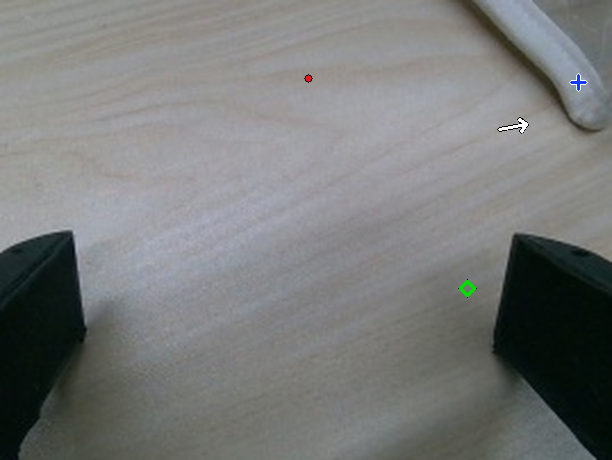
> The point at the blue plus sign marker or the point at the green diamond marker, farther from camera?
The point at the blue plus sign marker.
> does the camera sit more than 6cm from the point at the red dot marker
Yes.
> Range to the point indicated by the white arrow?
13.7cm.
